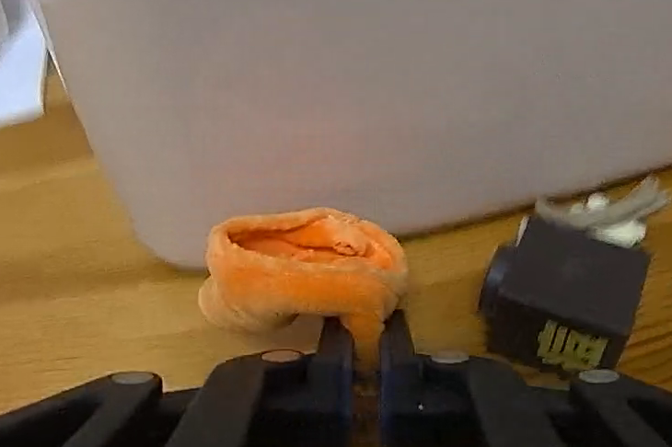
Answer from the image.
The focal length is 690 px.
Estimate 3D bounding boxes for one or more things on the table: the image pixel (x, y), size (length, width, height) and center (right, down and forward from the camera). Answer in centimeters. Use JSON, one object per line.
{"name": "small black box", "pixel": [563, 299], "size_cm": [4.3, 3.3, 3.3], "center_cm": [6.6, 2.7, 19.8]}

